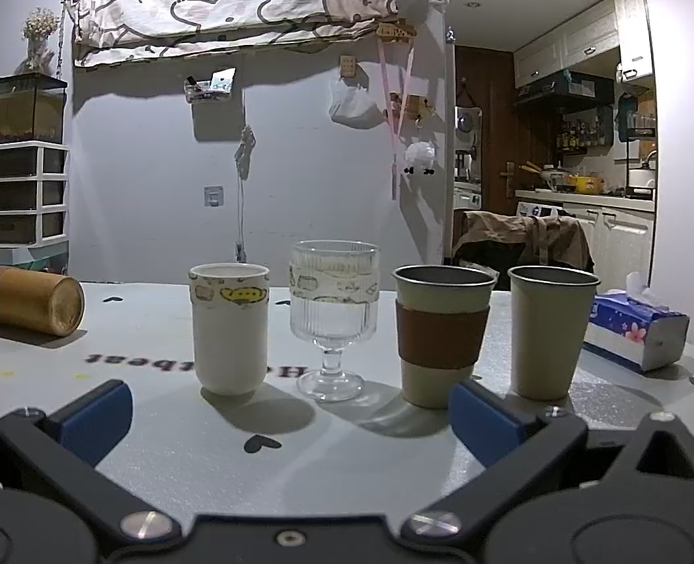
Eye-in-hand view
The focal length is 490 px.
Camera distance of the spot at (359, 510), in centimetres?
The estimated depth of the spot at (359, 510) from the camera is 25.1 cm.
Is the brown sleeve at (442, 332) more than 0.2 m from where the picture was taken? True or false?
True
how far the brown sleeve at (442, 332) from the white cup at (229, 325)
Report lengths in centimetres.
The distance of the brown sleeve at (442, 332) from the white cup at (229, 325) is about 16.1 cm.
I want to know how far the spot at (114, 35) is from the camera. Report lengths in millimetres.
Measured from the camera, the spot at (114, 35) is 1178 mm away.
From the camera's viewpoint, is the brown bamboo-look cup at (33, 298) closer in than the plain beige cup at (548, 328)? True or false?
False
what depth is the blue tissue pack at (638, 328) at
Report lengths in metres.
Measured from the camera, the blue tissue pack at (638, 328) is 0.431 m away.
